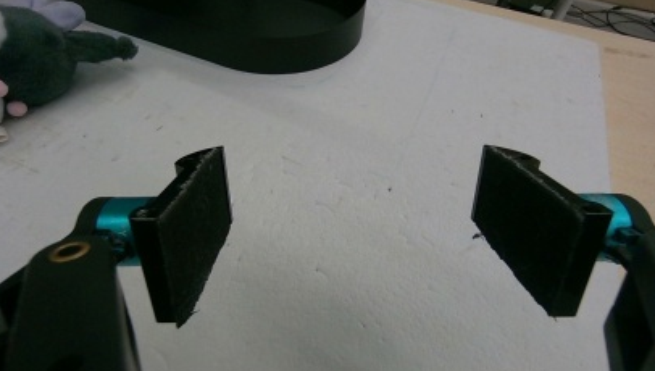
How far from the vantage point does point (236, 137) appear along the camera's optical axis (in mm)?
219

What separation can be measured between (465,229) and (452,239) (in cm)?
1.0

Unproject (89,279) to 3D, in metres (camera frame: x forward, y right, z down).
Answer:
(0.058, -0.040, 0.016)

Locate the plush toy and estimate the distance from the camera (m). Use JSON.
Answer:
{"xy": [31, 58], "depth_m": 0.204}

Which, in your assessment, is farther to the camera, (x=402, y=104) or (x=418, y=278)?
(x=402, y=104)

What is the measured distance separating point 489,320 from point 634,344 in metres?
0.095

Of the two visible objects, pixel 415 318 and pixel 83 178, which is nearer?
pixel 415 318

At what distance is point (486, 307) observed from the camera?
0.519ft

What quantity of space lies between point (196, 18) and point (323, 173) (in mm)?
214

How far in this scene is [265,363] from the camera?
0.139m

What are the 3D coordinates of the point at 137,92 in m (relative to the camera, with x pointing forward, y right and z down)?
(0.244, -0.133, -0.065)

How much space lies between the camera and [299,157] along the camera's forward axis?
211 mm

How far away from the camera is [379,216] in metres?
0.187

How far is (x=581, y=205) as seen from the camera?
75 millimetres

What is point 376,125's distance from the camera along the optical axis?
0.233m

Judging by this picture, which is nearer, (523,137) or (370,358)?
(370,358)

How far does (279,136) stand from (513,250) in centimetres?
15.8

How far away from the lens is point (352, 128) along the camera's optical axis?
0.755 feet
